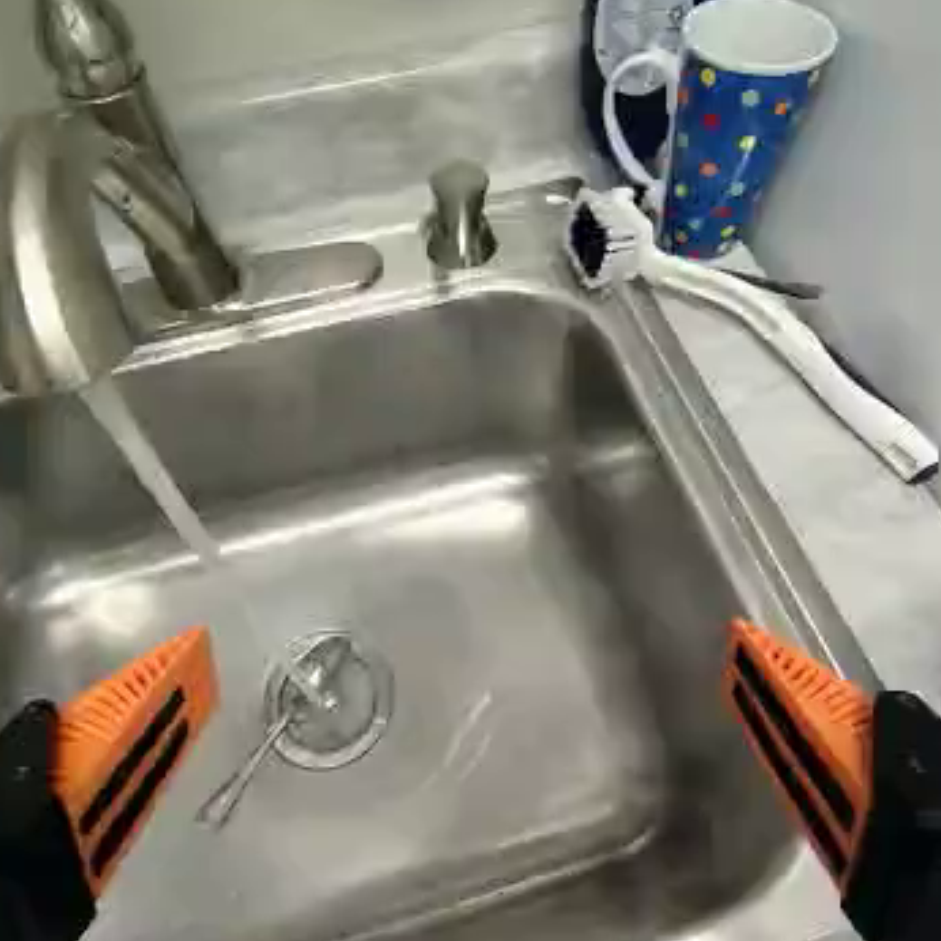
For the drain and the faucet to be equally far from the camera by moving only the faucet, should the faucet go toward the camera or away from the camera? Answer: Away from the camera
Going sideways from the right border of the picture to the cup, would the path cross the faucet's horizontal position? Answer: No
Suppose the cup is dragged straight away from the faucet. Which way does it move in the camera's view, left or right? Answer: Right
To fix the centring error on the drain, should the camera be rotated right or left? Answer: Left
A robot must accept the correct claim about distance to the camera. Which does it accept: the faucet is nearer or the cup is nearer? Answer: The faucet is nearer
